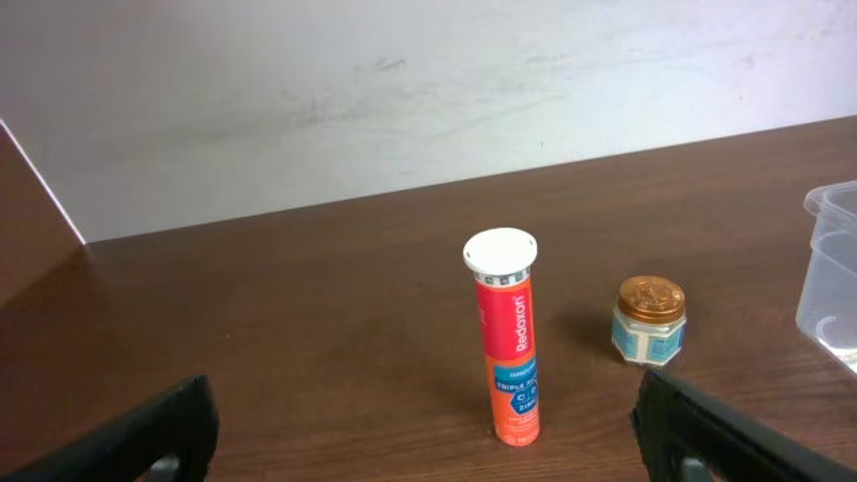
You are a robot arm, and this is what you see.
- Would a small move of the gripper to the camera's right take it farther from the small gold-lidded jar @ <650, 319>?
- No.
- Would cropping away the left half of this picture keep the small gold-lidded jar @ <650, 319> in view?
- Yes.
